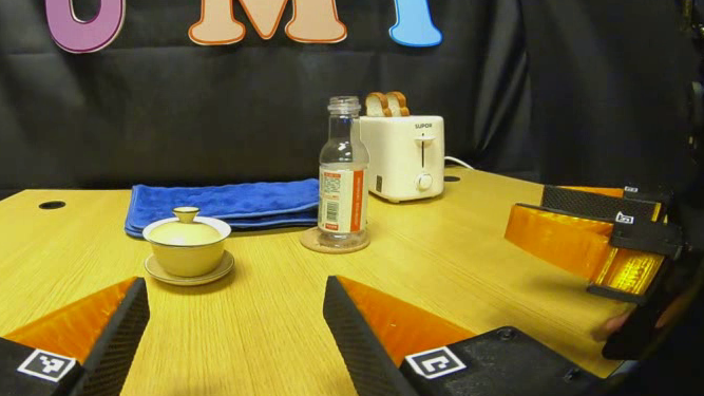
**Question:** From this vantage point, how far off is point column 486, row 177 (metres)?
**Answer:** 0.798 metres

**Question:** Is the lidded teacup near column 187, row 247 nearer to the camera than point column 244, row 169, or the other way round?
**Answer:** The lidded teacup near column 187, row 247

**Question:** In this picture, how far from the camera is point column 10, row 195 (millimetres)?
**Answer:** 461 millimetres

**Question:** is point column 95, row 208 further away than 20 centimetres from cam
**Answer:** Yes

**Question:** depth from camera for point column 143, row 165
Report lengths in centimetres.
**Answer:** 60.2 centimetres

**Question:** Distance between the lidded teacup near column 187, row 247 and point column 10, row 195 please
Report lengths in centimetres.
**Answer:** 62.5 centimetres

